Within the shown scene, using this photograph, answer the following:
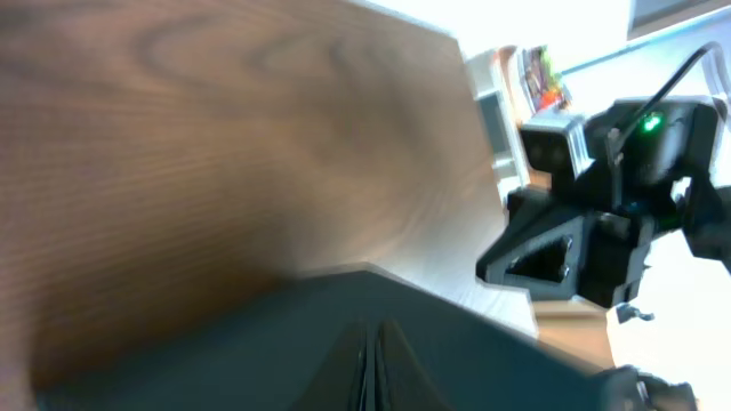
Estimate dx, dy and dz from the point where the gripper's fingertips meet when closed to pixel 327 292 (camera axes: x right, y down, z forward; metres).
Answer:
(-0.033, 0.038, 0.214)

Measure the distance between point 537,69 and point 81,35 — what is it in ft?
4.645

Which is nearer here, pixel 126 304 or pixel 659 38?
pixel 126 304

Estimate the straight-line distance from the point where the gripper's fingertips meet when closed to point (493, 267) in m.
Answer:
0.171

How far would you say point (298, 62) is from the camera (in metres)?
0.417

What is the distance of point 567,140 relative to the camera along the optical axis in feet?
0.793

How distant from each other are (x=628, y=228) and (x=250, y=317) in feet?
0.897

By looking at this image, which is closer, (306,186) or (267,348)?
(267,348)

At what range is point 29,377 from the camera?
195 mm

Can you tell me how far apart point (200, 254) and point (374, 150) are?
0.287 metres

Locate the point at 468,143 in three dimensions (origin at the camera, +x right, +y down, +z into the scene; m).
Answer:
(0.227, -0.142, 0.834)

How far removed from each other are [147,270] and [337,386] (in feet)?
0.789

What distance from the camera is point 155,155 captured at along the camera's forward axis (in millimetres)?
270

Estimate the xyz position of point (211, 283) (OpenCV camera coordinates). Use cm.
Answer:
(-12.1, 6.0, 28.7)

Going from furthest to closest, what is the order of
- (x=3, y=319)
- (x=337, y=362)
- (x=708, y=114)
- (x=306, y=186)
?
(x=306, y=186) > (x=708, y=114) > (x=3, y=319) > (x=337, y=362)

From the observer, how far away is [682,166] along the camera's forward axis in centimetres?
27.7

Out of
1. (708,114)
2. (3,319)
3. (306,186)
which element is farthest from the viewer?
(306,186)

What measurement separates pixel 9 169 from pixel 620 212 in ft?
1.229

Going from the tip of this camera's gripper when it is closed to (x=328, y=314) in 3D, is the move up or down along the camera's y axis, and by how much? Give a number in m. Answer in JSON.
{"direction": "down", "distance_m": 0.046}

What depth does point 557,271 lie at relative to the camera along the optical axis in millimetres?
260

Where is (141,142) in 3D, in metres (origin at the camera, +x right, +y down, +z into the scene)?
(-0.162, -0.046, 0.263)

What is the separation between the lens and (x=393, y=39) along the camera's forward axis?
622 mm

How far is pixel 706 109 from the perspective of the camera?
10.31 inches

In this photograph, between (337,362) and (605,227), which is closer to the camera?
(337,362)

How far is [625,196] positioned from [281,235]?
29.0 centimetres

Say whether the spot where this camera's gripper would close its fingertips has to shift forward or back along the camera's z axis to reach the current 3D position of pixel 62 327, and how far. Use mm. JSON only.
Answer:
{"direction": "forward", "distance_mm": 115}

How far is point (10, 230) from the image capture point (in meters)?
0.200
